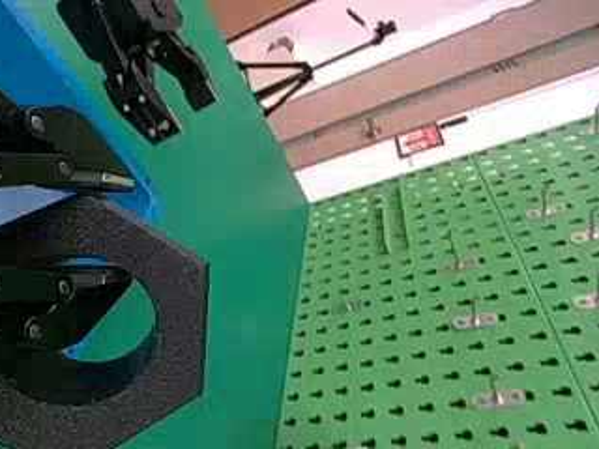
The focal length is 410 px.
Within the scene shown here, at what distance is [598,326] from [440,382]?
26.3 centimetres

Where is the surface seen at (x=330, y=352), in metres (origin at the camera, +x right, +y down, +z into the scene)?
(0.063, 0.262, 0.824)

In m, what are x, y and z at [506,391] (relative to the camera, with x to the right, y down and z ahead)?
(0.322, 0.261, 0.625)

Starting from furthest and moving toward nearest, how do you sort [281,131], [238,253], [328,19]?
[328,19] > [281,131] > [238,253]

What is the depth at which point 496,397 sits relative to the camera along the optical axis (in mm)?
624

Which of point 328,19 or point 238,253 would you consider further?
point 328,19

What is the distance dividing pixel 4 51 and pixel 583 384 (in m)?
0.814

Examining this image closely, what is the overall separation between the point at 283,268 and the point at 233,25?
2.330m

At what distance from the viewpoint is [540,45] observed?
5.626 feet

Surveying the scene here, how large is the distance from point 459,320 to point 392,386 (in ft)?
0.576

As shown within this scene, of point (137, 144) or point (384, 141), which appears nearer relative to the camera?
point (137, 144)

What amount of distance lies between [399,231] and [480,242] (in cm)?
19.8

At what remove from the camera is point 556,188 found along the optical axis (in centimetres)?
90.6

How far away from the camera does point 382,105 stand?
6.270ft

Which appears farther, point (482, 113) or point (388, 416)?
point (482, 113)

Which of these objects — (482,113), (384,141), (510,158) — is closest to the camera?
(510,158)

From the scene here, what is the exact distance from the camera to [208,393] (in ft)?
1.957

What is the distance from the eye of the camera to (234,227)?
2.639 ft

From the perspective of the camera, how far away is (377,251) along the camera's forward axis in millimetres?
997

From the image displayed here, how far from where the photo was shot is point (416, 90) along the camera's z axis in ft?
6.156

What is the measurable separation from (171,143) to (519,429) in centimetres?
69.9

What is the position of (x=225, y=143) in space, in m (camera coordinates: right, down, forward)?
(-0.161, -0.177, 0.878)

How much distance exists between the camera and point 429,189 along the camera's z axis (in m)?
1.096
